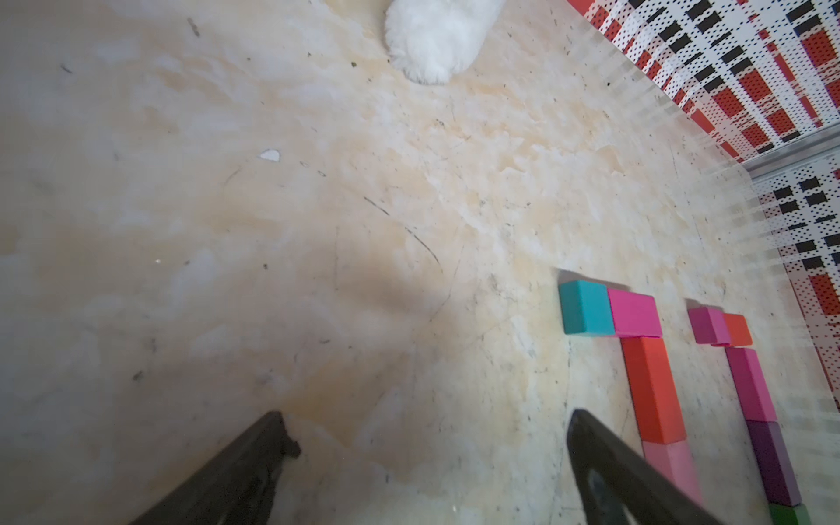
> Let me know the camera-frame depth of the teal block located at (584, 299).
about 17.8 centimeters
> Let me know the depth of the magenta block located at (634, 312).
about 20.2 centimeters
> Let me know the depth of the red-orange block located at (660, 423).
about 18.4 centimeters
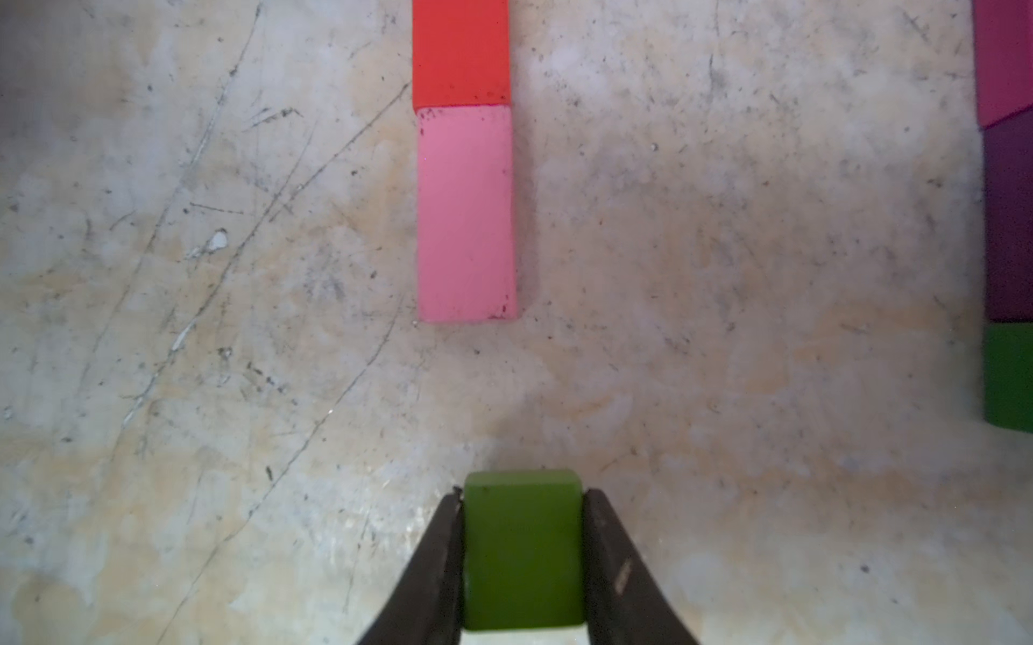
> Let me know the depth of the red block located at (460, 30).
about 11.0 centimeters
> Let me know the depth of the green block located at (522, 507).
about 8.6 centimeters
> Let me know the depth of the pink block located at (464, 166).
about 10.8 centimeters
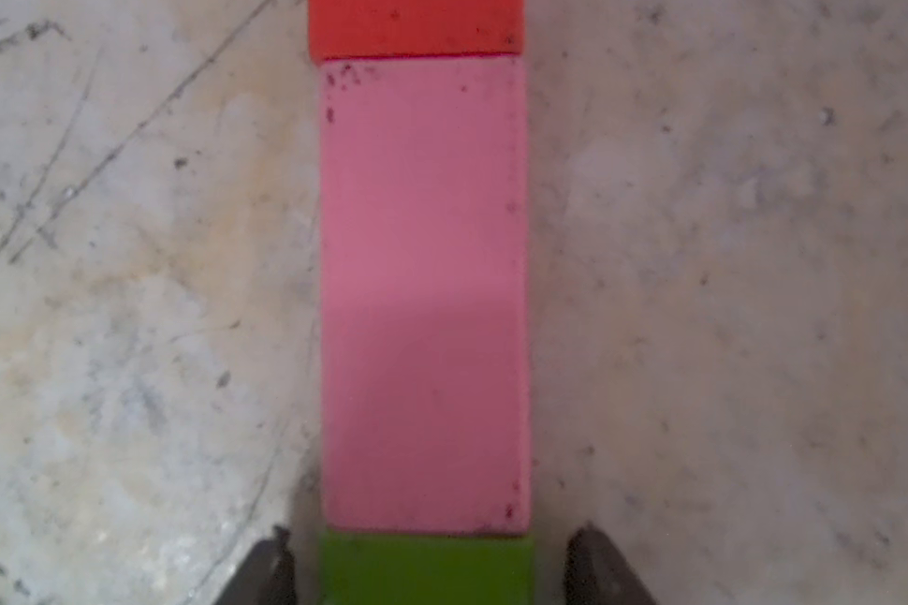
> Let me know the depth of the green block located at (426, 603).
about 8.6 centimeters
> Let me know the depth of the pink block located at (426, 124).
about 8.6 centimeters
